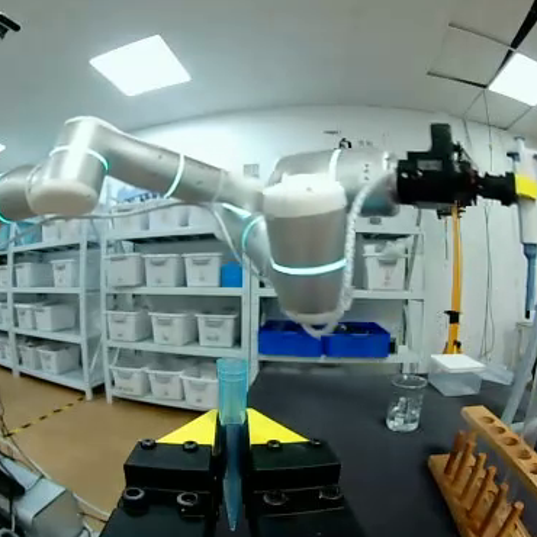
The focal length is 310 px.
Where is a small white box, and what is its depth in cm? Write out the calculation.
Location: (164, 270)
Edges: (145, 270), (185, 270)
Size in pixels = 185 - 145 = 40 px
Real size ≈ 29.5 cm
Depth = focal length × real size / size in pixels = 310 × 29.5 / 40 = 228.6 cm
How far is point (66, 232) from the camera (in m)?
2.389
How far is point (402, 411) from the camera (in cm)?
41.2
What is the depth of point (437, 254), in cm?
210.1
